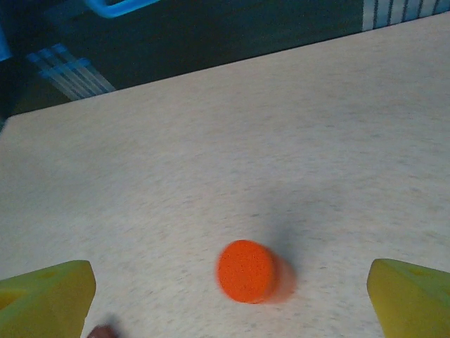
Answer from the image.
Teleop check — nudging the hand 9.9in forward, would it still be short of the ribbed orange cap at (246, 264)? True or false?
false
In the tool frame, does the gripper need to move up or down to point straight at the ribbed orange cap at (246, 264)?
down
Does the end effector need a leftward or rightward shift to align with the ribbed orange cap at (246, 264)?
right
